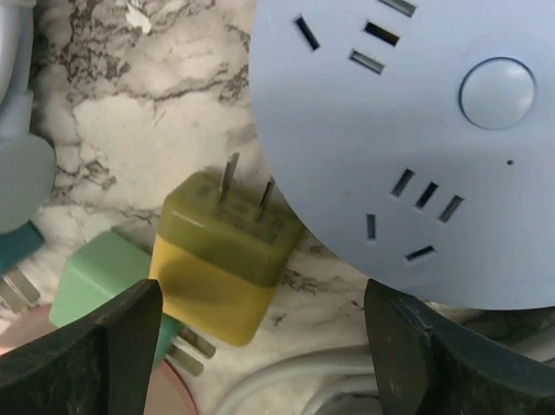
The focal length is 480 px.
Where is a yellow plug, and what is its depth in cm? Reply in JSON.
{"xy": [229, 235], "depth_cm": 13.8}
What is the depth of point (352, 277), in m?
0.163
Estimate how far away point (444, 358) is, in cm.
8.6
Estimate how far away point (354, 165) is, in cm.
11.3
